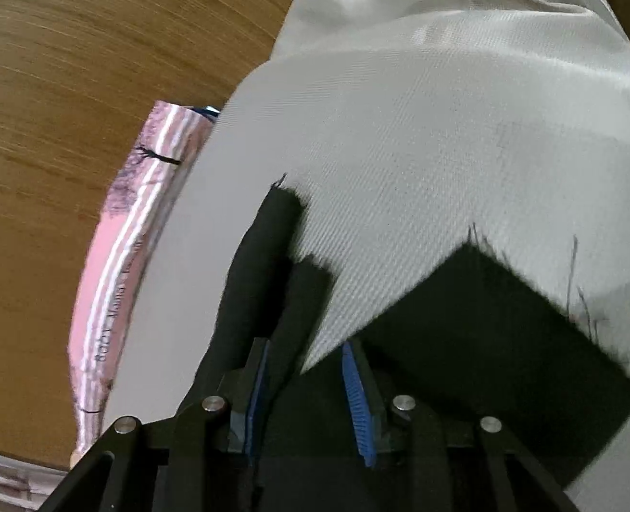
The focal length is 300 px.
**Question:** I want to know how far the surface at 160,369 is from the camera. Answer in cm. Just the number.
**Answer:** 29.9

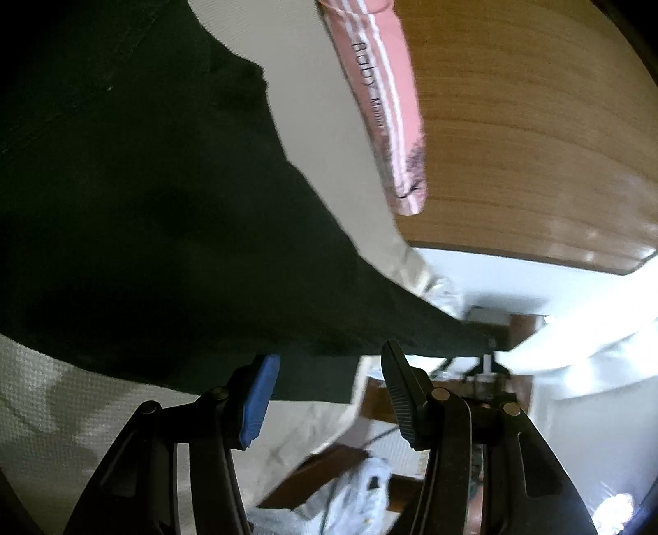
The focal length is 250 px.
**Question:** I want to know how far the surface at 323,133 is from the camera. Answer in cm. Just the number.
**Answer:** 28.8

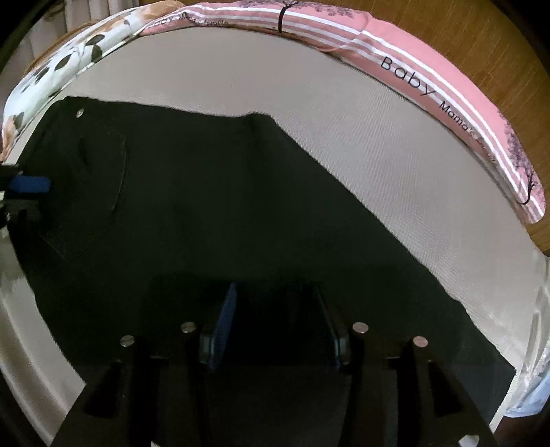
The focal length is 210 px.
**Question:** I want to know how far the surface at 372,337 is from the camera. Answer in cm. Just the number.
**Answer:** 6.8

